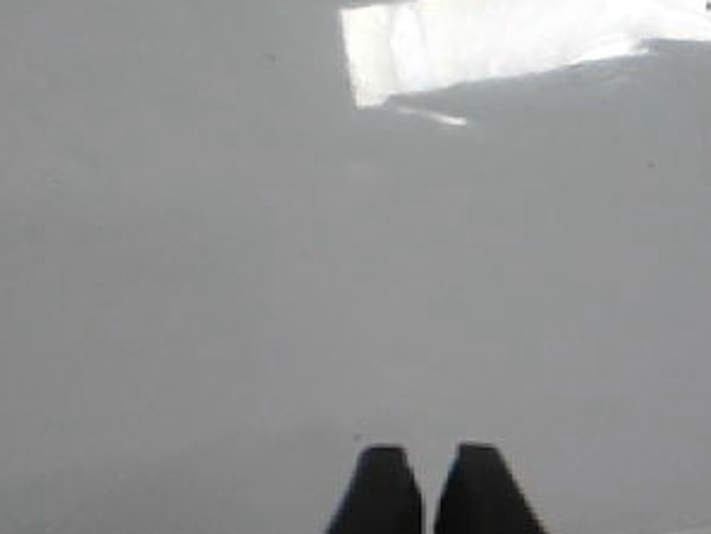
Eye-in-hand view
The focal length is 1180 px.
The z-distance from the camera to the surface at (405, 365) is 6.5 inches.
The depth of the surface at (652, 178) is 6.7 inches.
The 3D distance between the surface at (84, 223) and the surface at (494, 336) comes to 2.4 inches.
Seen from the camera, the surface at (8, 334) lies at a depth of 6.6 inches.
